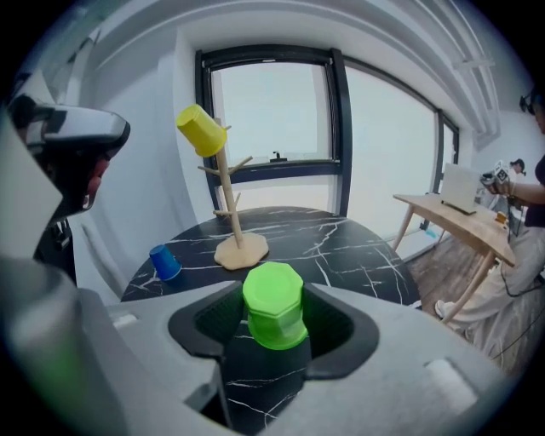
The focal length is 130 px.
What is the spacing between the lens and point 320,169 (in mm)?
831

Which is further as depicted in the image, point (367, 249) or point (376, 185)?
point (376, 185)

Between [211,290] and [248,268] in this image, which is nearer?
[211,290]

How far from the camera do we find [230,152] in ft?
2.62

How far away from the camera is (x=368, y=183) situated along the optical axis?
947 mm

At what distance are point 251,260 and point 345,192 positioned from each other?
2.814 ft

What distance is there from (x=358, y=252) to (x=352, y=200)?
0.86 metres

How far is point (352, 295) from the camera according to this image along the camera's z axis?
0.236ft

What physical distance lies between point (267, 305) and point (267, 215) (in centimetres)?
51.7

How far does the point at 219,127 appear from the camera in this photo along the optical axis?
0.646 ft

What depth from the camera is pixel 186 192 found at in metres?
0.51

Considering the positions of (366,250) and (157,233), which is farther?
(157,233)

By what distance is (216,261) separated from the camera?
1.044 feet

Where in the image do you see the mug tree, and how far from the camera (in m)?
(232, 213), 0.310 m

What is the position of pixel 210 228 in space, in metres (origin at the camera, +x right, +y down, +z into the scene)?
(-0.272, 0.044, 0.518)

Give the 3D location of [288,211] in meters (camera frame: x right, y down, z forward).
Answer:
(0.068, -0.032, 0.610)

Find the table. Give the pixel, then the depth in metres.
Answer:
[340,243], 0.347 metres

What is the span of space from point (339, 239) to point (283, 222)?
0.725 ft

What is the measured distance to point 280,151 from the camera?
829 mm
